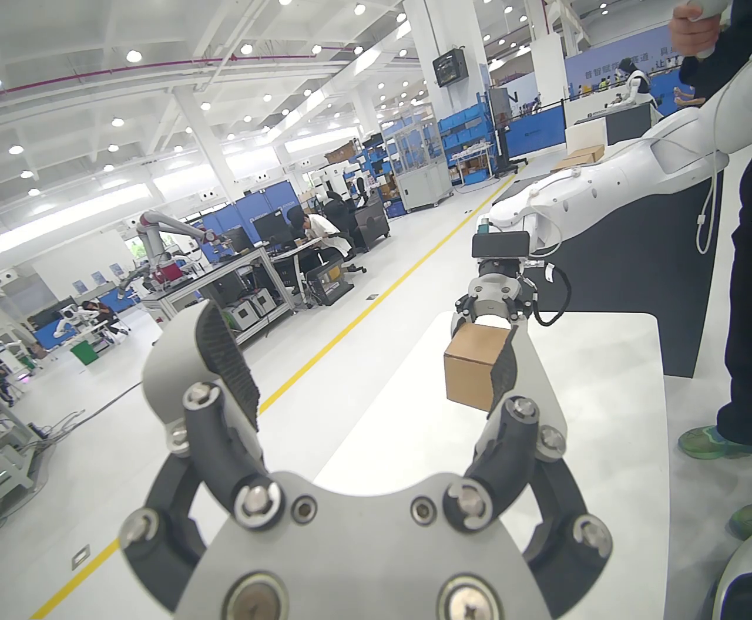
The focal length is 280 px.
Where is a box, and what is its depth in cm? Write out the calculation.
Pixel: (473, 349)
Edge pixels: (462, 403), (481, 325)
Span in the image = √((481 − 462)² + (403 − 325)²) = 80 px
True span ≈ 10.8 cm
Depth = focal length × true span ÷ span in the image = 280 × 10.8 ÷ 80 = 37.8 cm
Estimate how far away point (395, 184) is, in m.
5.670
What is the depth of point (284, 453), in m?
1.620
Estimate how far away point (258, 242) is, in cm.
365.9
